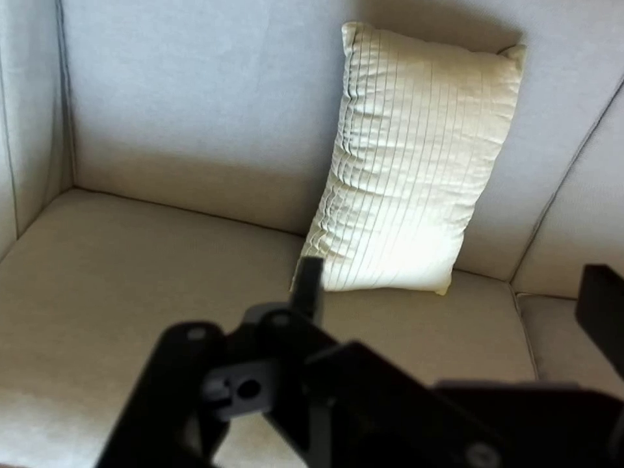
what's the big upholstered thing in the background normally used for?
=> sitting or lounging
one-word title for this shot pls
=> Cushion
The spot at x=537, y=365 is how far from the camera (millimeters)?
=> 766 mm
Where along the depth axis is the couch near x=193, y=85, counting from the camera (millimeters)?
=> 753 mm
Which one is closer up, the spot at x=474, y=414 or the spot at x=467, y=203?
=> The spot at x=474, y=414
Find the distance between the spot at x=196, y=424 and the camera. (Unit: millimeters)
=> 87 mm
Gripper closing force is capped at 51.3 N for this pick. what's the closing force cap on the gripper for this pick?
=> The gripper closing force is capped at 51.3 N.
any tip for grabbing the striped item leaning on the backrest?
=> Pinch it by an edge or corner and lift gently, since it's soft and will deform.
